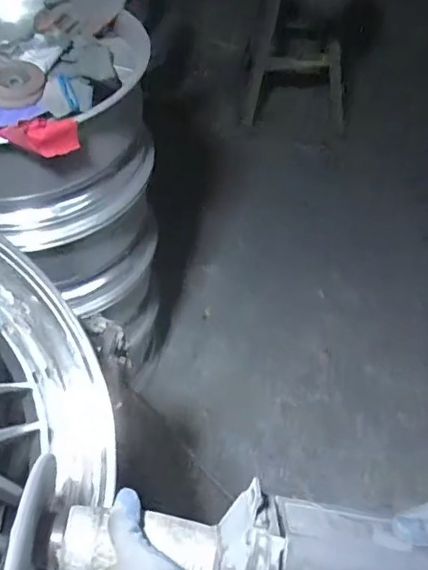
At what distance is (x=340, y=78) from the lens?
154.4cm

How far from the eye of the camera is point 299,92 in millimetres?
1909

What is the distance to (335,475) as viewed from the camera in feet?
4.18

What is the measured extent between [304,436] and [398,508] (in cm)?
23.9

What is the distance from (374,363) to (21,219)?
3.546ft

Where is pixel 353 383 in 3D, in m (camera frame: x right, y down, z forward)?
(0.372, 0.267, 1.546)

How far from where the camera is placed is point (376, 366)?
1591 mm

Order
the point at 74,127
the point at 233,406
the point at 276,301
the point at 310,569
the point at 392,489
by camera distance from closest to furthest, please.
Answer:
the point at 310,569 → the point at 74,127 → the point at 392,489 → the point at 233,406 → the point at 276,301

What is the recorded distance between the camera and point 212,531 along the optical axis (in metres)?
0.49

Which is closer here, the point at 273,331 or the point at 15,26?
the point at 15,26

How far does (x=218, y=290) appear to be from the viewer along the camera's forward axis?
1600mm

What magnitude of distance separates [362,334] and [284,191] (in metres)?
0.70

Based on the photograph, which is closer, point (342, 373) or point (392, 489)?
point (392, 489)

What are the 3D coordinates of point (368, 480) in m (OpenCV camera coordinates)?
(0.337, 0.434, 1.269)

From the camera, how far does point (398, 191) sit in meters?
1.81

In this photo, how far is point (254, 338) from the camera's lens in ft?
5.12

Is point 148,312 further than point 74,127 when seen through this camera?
Yes

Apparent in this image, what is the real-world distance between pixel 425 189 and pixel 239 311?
0.72m

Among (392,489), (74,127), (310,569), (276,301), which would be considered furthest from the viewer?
(276,301)

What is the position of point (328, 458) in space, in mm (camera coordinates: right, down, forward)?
(260, 399, 1303)

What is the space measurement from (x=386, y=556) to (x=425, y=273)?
4.808ft

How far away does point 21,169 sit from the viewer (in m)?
0.84

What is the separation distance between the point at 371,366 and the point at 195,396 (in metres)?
0.50
